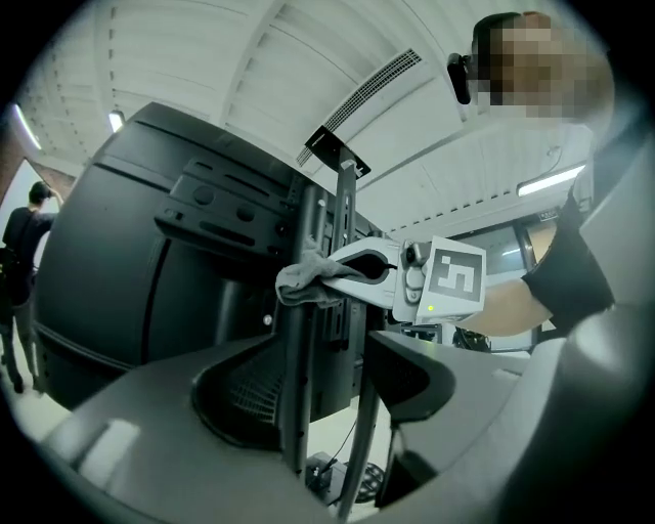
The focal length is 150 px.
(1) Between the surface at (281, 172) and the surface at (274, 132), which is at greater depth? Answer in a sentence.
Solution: Seen from the camera, of the surface at (281, 172) and the surface at (274, 132) the further one is the surface at (274, 132).
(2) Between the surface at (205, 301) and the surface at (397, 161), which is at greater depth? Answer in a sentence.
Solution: Seen from the camera, of the surface at (205, 301) and the surface at (397, 161) the further one is the surface at (397, 161).
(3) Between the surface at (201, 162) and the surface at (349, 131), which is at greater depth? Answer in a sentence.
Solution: Seen from the camera, of the surface at (201, 162) and the surface at (349, 131) the further one is the surface at (349, 131).
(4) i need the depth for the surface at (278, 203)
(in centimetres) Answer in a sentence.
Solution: Along the camera's viewing axis, the surface at (278, 203) is 26.3 centimeters out.
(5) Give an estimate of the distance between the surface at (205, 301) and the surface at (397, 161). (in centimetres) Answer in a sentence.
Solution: A straight line from the surface at (205, 301) to the surface at (397, 161) would be 170.3 centimeters long.
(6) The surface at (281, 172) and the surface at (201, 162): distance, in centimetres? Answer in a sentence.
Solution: The vector from the surface at (281, 172) to the surface at (201, 162) has a length of 24.5 centimeters.
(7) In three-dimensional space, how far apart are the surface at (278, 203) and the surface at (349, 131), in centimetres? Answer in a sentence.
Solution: The estimated distance from the surface at (349, 131) to the surface at (278, 203) is 127.1 centimeters.
